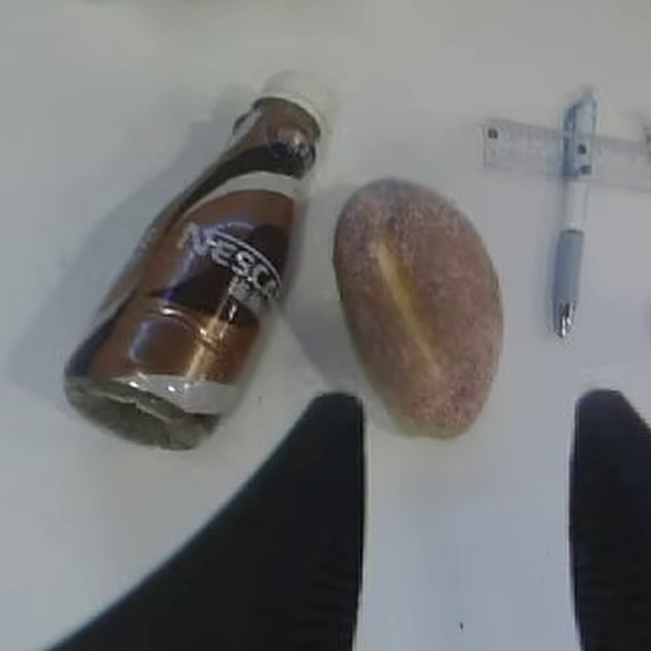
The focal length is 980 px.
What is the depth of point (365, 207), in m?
0.41
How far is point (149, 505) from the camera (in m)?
0.37
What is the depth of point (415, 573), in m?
0.40
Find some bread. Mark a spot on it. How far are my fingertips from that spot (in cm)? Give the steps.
Where the fingertips would meet: at (470, 463), depth ≈ 12.0 cm
Bread: at (415, 303), depth ≈ 38.4 cm
Ahead = object depth - fingertip depth = 38.4 - 12.0 = 26.4 cm
Right of the fingertips ≈ -1.7 cm
Down from the fingertips ≈ 0.7 cm
Total distance = sqrt(ahead^2 + right^2 + down^2) = sqrt(26.4^2 + (-1.7)^2 + 0.7^2) = 26.5 cm
